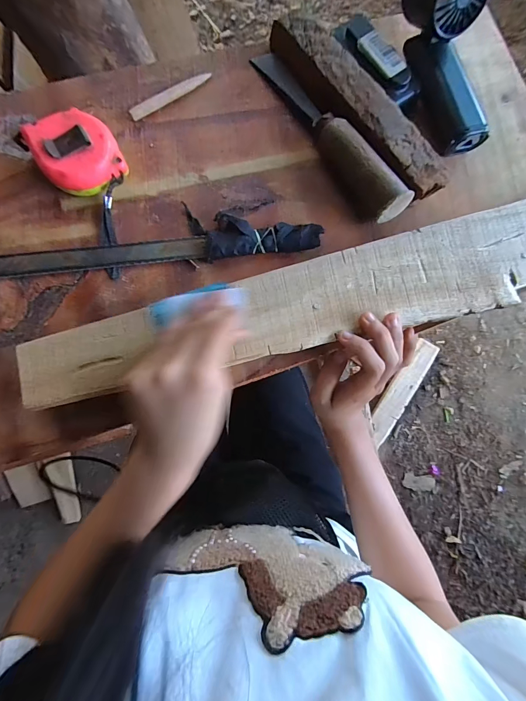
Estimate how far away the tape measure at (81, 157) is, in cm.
29.0
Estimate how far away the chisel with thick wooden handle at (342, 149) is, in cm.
31.1
